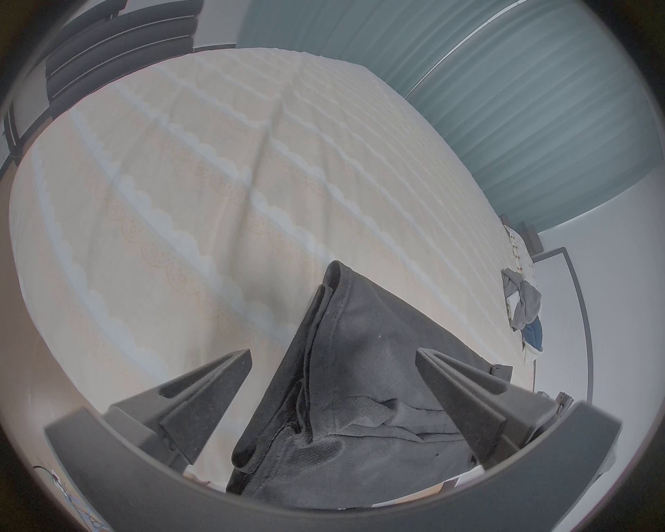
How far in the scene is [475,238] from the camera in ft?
1.44

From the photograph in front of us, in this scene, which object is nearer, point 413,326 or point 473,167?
point 413,326

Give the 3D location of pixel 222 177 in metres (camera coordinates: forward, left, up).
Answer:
(0.135, 0.097, 0.079)

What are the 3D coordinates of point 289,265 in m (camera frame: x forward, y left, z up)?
(0.146, 0.034, 0.001)

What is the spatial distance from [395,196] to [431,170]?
0.894 ft

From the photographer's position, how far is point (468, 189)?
63.4 centimetres

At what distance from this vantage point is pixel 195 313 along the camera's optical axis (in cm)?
10.0

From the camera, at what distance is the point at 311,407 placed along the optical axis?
10.6cm

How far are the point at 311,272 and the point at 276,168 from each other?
114mm

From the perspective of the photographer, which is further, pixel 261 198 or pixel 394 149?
pixel 394 149

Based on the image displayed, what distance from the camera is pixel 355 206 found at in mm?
207

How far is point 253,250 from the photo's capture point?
5.24 inches

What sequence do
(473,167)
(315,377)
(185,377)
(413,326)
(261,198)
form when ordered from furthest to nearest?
(473,167), (413,326), (261,198), (315,377), (185,377)

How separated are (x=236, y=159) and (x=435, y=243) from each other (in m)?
0.31

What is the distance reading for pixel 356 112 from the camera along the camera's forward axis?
0.32 m

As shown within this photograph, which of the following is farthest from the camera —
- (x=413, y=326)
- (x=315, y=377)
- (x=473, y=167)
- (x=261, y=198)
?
(x=473, y=167)

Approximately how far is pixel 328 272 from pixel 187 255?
11.4cm

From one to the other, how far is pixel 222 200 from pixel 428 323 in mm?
253

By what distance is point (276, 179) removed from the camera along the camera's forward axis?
0.16 meters

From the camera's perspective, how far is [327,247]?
0.17 meters

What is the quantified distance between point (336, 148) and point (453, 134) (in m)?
1.39

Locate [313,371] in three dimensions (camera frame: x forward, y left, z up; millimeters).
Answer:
(120, 13, -77)
